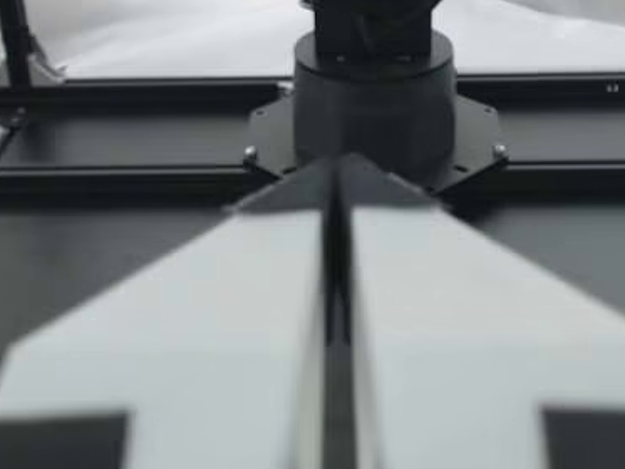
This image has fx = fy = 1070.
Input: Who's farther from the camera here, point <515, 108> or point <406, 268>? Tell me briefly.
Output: Point <515, 108> sits farther back.
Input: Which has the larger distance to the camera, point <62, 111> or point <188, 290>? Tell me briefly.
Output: Point <62, 111> sits farther back.
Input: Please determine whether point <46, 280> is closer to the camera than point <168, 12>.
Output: yes
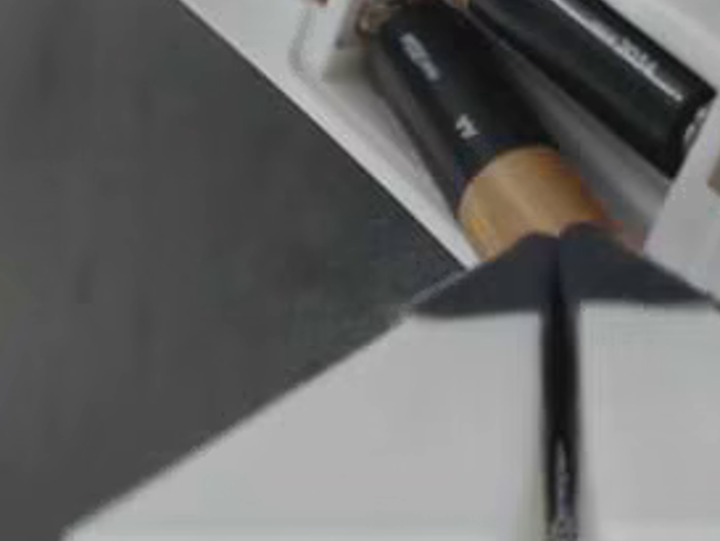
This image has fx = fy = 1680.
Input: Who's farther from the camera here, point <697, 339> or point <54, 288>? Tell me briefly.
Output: Point <54, 288> sits farther back.
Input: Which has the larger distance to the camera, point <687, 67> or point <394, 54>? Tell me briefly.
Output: Point <394, 54> sits farther back.
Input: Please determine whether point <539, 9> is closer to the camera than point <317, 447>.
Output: no
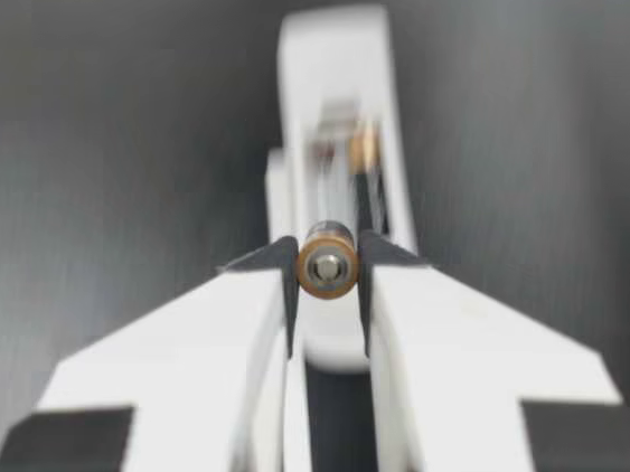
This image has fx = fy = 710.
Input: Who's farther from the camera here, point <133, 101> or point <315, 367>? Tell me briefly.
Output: Point <133, 101> sits farther back.
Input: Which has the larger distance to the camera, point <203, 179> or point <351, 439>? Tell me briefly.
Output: Point <203, 179> sits farther back.
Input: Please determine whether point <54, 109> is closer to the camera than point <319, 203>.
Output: no
